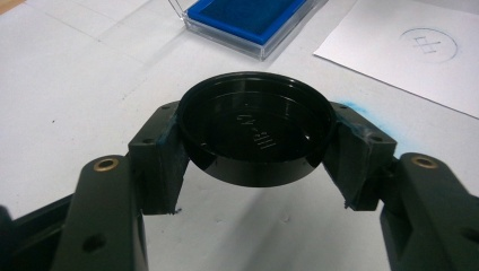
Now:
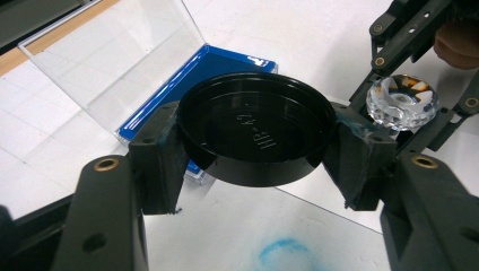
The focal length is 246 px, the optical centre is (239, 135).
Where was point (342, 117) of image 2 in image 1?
on the gripper
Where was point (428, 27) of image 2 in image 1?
out of view
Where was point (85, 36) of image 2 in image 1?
out of view
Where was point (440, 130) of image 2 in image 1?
out of view
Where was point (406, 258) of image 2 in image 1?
on the gripper
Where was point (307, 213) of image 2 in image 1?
[365, 87]
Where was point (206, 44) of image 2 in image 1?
out of view
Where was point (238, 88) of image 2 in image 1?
moved
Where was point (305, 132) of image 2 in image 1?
on the gripper
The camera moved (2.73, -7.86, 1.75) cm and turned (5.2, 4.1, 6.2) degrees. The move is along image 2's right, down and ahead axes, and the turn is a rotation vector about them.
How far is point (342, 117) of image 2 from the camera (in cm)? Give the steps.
In image 1: it moves with the camera, so can't triangulate
Estimated depth ~ 8.5 cm
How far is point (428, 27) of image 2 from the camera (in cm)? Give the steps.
In image 1: out of view, so can't triangulate
Estimated depth ~ 14.5 cm
